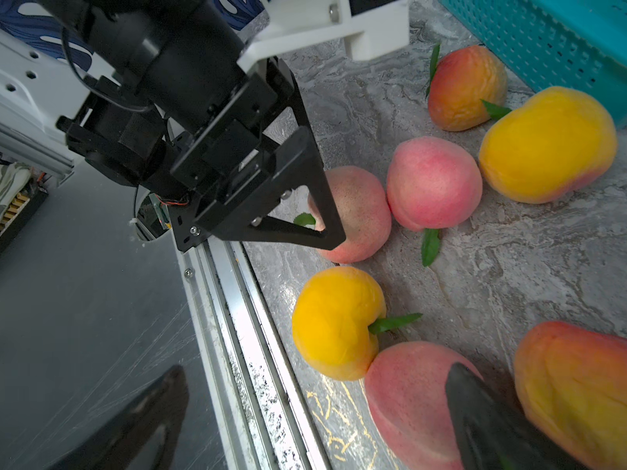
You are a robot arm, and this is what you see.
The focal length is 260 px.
Say whether the teal basket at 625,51 is less than 50 cm from the pincer tips. -> yes
Horizontal and vertical move so the jaws point at the wrinkled orange peach at 601,390 (centimetres)? -> right by 14.1 and down by 3.9
What depth does the camera see the wrinkled orange peach at 601,390 at (centimetres)? -> 13.2
